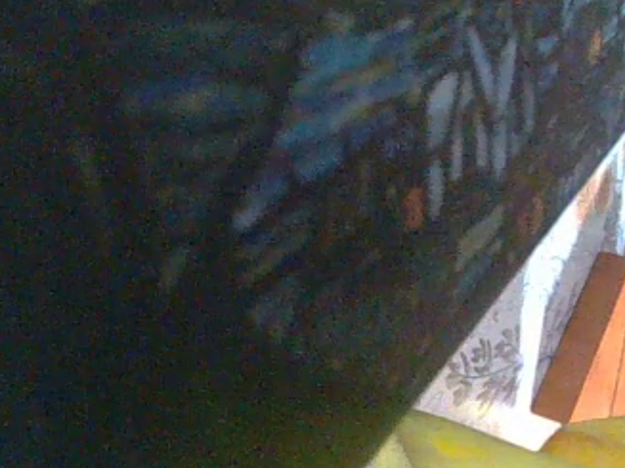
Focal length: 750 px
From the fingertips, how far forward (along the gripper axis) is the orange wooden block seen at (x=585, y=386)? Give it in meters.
0.227
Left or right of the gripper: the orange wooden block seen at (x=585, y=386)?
right
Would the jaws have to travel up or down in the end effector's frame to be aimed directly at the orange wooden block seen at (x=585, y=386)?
down
